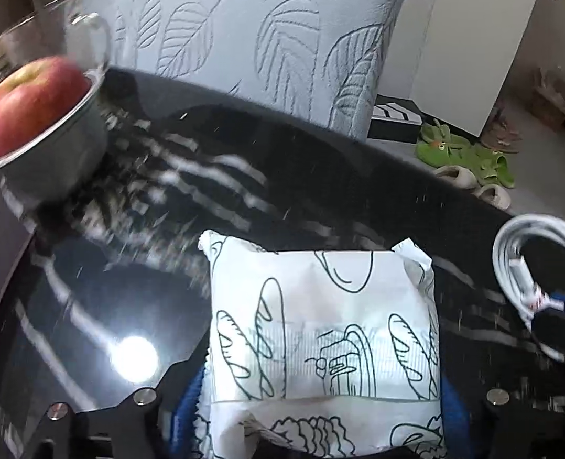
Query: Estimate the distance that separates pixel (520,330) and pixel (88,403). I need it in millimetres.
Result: about 184 millimetres
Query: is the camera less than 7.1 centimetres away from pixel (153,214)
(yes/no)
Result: no
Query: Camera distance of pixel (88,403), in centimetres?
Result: about 9.7 centimetres
